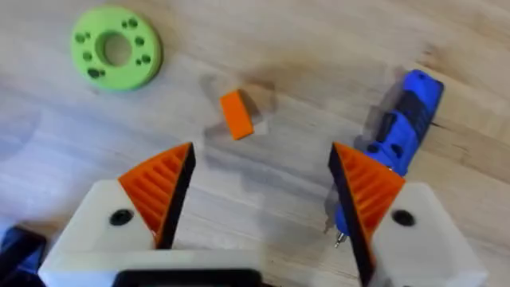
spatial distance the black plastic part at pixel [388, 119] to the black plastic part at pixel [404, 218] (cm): 26
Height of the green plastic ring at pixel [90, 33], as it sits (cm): 2
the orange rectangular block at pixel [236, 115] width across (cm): 2
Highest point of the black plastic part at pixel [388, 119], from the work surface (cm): 3
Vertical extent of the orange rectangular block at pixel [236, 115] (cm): 9
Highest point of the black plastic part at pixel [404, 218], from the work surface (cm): 26
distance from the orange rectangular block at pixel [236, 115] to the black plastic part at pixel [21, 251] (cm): 30
